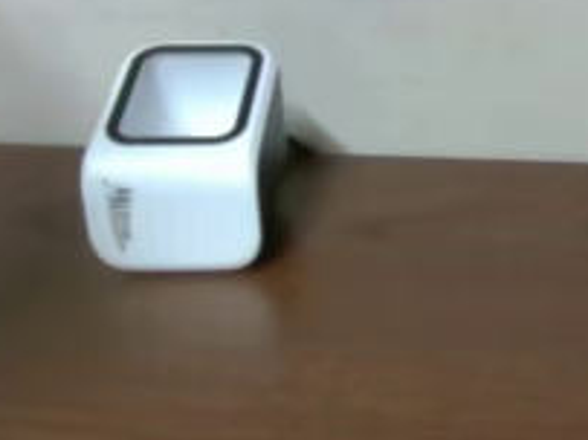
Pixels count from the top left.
Who's farther from the camera here, pixel (97, 160) or pixel (392, 343)?
Pixel (97, 160)
How far is pixel (453, 253) from me, looking through this camera in cm?
About 49.7 cm
What is the depth value of pixel (166, 316) in cm?
About 47.6 cm
Depth order question: does pixel (447, 392) come after pixel (247, 259) going away from the camera?
Nope
What distance separates pixel (299, 369) from the camera in cm?
About 41.9 cm
In the actual world, pixel (453, 253) is how far from pixel (299, 369) in cm?
About 12.3 cm
